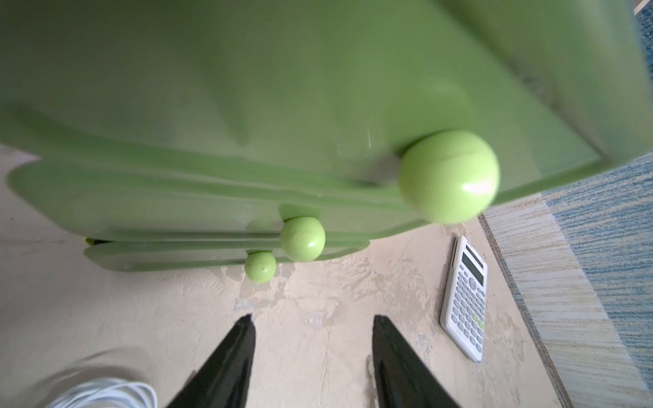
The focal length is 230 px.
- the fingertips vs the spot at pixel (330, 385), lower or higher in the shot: higher
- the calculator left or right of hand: right
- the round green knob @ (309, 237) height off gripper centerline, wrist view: 0.021 m up
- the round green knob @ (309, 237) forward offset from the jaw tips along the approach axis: 0.031 m
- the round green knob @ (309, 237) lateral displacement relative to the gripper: 0.004 m left
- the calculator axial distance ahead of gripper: 0.170 m
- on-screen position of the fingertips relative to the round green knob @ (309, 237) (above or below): below
